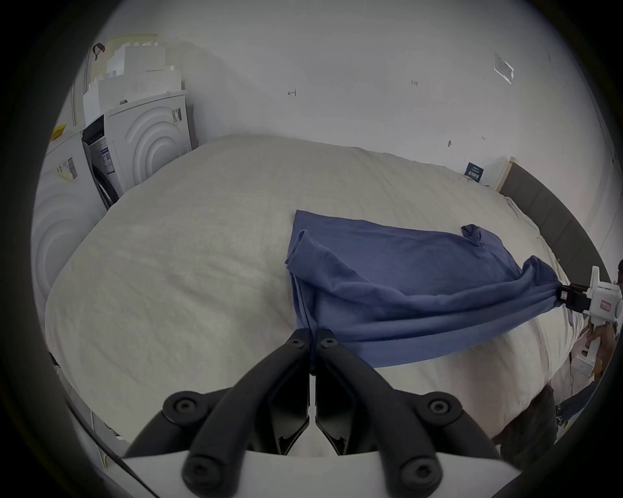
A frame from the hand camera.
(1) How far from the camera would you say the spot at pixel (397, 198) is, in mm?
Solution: 467
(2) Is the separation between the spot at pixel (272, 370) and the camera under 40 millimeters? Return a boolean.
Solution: false
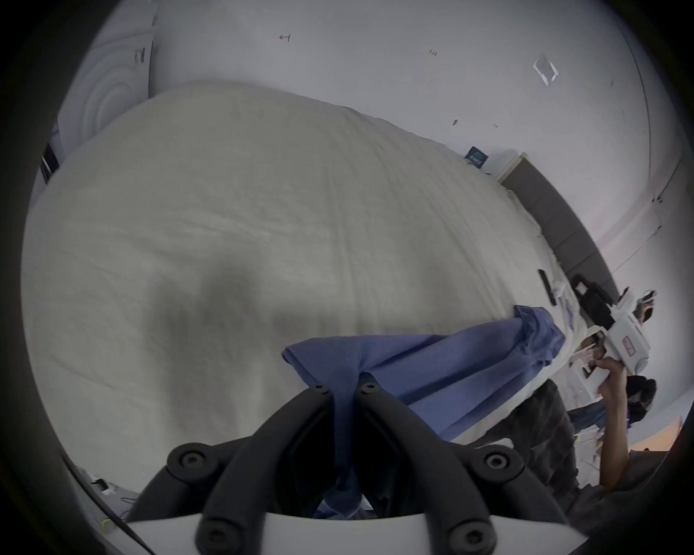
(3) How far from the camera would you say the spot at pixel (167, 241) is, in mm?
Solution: 190
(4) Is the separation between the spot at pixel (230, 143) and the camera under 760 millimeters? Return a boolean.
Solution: true
